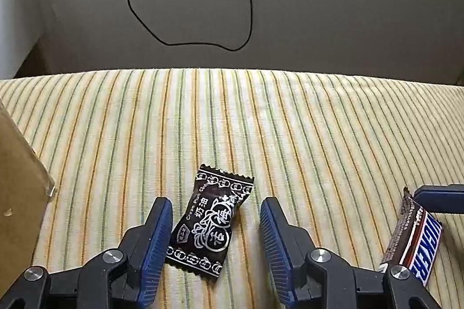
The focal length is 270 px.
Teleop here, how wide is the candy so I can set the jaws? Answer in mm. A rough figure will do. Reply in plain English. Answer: For the candy, the width is 22 mm.
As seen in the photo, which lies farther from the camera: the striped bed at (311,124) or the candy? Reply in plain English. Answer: Given the striped bed and the candy, the farther one from the lens is the striped bed.
